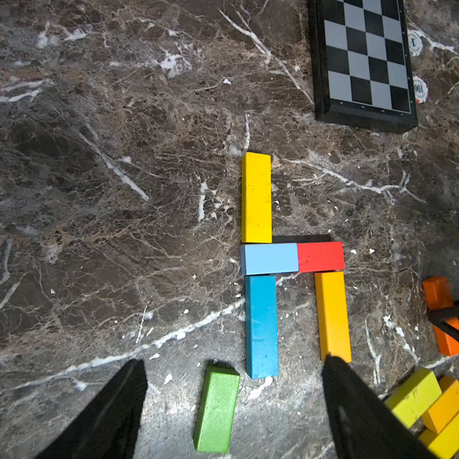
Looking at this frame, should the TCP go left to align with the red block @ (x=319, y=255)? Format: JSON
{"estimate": false}

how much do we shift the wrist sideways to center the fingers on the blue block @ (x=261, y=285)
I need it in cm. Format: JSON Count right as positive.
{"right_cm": 3.1}

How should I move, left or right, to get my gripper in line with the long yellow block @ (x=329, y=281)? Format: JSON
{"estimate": "right"}

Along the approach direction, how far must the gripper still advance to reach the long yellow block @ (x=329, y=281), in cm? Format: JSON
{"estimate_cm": 16.3}

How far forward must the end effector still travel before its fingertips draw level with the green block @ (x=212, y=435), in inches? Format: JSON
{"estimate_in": 2.4}

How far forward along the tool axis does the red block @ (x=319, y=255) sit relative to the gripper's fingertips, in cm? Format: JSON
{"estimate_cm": 17.6}

